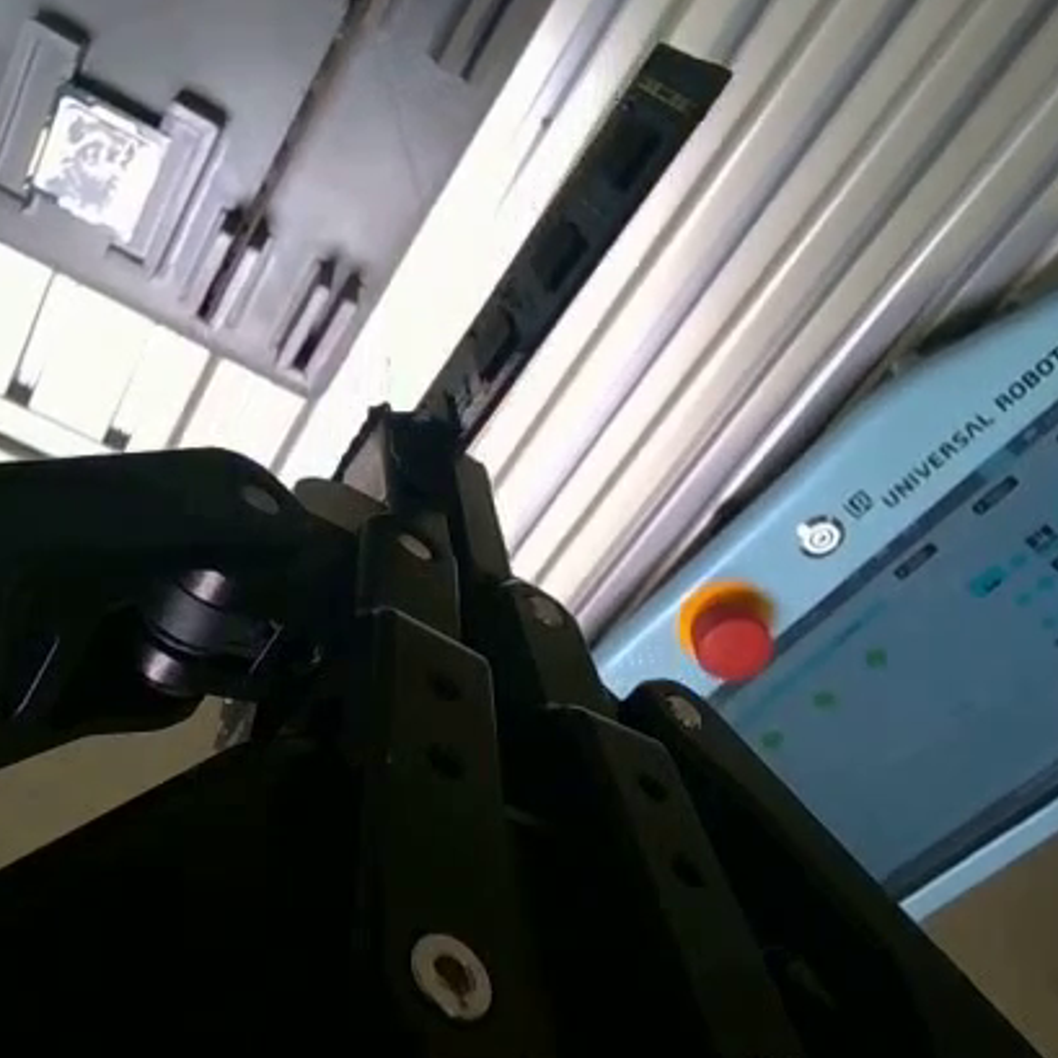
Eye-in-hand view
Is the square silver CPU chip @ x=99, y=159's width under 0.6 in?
no
